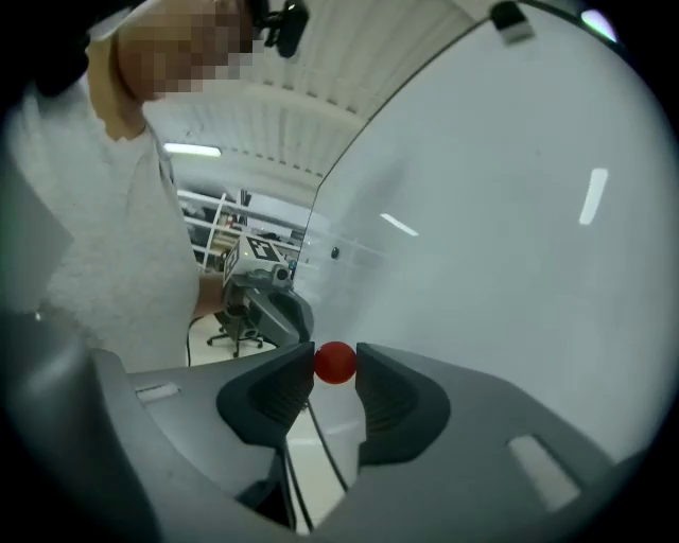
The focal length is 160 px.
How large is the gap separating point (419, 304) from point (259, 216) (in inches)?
117.84

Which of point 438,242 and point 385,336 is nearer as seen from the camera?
point 438,242

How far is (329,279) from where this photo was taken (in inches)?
16.13

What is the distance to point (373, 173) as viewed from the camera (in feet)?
1.137

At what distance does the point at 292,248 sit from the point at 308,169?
4.864 ft

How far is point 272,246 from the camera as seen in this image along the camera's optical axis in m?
0.264

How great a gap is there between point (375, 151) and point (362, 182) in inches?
4.18

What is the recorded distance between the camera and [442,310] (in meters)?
0.130

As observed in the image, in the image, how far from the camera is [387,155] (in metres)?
0.308

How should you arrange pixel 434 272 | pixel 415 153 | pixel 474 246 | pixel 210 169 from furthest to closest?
pixel 210 169
pixel 415 153
pixel 434 272
pixel 474 246

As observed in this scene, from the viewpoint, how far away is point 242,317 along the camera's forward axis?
0.200m

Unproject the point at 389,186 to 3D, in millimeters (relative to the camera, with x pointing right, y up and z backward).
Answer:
(92, 154, -270)

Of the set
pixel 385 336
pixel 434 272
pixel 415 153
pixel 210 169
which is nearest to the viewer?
pixel 434 272

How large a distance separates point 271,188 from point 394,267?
3346 millimetres

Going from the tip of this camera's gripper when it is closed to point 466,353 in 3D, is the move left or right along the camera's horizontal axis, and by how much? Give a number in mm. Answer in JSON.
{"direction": "right", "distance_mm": 106}

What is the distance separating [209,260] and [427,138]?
2980 mm

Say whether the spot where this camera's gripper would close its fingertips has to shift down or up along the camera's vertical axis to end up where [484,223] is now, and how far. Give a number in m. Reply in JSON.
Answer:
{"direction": "up", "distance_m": 0.094}

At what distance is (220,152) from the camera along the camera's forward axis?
1.716m

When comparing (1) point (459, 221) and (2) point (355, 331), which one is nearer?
(1) point (459, 221)

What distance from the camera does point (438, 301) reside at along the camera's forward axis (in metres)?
0.136

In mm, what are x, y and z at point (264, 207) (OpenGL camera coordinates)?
(-1731, 1435, -3367)

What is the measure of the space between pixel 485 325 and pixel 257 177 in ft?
11.705

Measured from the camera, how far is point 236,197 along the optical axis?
3140 mm

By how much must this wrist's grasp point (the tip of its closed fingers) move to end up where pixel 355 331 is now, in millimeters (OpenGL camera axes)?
(32, -44, -135)

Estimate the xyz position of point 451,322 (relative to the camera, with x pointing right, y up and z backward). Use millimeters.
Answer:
(96, -46, -118)

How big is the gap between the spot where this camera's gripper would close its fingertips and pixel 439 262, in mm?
130

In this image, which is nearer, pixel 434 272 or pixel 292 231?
pixel 434 272
